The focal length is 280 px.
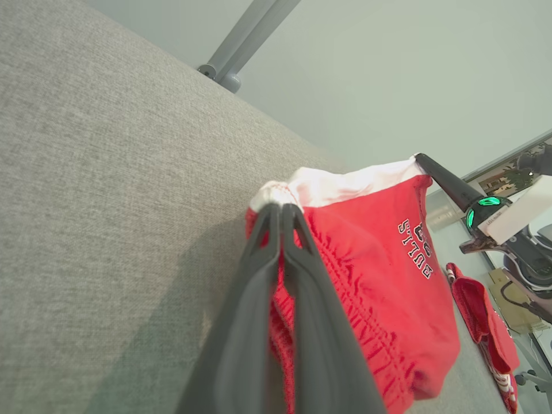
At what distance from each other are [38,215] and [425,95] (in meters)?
0.822

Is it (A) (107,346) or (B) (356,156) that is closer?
(A) (107,346)

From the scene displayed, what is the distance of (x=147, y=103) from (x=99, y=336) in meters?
0.135

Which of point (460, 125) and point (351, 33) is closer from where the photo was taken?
point (351, 33)

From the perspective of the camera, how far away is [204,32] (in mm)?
487

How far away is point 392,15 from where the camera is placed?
528 millimetres

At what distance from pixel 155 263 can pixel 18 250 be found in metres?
0.047

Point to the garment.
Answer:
(380,269)

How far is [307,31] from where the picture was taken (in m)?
0.529

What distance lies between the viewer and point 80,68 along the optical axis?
148 millimetres

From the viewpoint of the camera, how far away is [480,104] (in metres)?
0.764

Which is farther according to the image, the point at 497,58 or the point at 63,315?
the point at 497,58

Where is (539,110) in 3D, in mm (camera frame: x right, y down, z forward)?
(803, -293, 819)

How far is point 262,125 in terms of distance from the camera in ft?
0.889

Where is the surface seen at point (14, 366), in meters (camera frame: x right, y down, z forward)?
(-0.075, 0.046, 0.076)

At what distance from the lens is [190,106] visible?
0.202 meters

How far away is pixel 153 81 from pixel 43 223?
128 millimetres

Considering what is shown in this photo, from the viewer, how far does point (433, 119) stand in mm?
786
